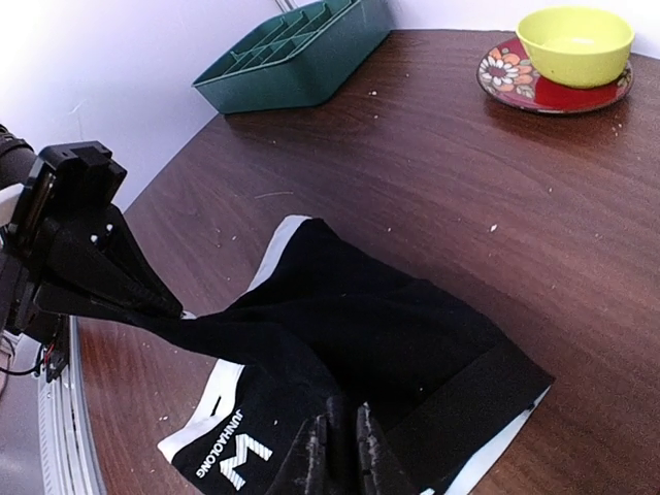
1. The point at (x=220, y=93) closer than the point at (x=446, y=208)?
No.
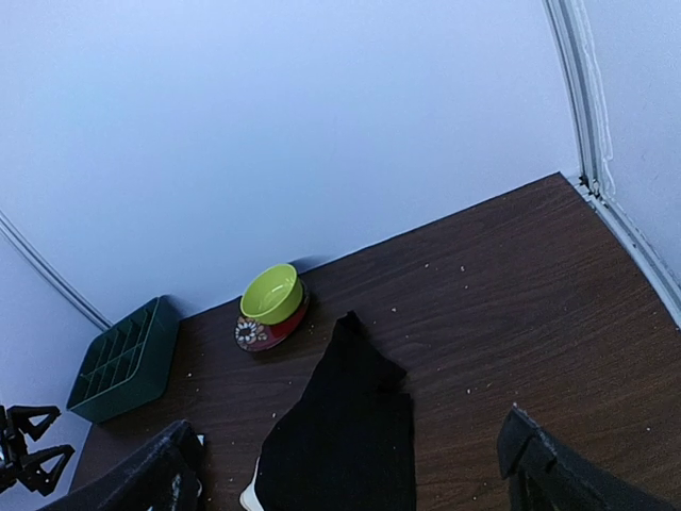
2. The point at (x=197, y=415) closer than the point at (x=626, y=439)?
No.
